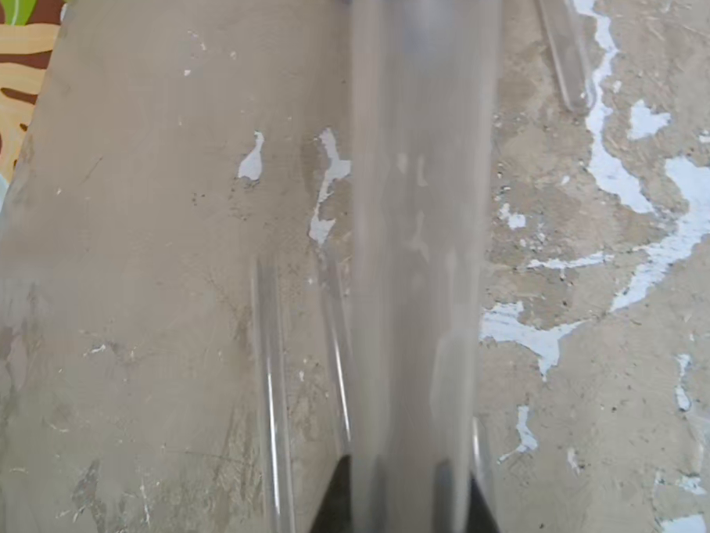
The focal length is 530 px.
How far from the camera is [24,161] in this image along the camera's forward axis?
0.518 meters

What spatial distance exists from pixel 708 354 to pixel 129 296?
1.131 ft

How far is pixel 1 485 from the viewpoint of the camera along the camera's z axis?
43.4 cm

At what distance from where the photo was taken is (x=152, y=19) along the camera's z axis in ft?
1.415

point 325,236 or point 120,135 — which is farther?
point 120,135

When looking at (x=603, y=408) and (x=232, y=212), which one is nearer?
(x=603, y=408)

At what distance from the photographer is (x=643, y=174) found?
0.655 ft

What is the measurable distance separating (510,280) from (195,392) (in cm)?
20.0

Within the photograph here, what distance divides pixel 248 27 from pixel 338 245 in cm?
17.6

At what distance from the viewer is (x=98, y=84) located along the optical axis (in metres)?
0.465

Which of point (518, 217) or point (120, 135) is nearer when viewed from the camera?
point (518, 217)

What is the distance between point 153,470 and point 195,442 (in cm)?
3.8

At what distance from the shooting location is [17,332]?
464 millimetres

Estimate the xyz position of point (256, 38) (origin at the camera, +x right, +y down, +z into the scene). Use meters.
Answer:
(-0.066, -0.146, 0.351)

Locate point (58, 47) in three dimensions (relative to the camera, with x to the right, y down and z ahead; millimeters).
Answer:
(-291, -205, 526)

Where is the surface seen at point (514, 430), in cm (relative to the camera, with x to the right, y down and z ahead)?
(6.6, 6.1, 21.9)

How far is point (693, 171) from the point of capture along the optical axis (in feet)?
0.621

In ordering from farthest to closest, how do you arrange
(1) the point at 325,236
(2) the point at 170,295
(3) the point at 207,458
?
(2) the point at 170,295
(3) the point at 207,458
(1) the point at 325,236

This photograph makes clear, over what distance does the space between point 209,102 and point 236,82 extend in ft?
0.087

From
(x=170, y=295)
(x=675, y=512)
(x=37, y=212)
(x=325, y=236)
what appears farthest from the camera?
(x=37, y=212)

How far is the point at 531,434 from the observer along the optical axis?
0.706 feet

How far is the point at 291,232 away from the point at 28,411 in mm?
267

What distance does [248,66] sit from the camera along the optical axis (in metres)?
0.352
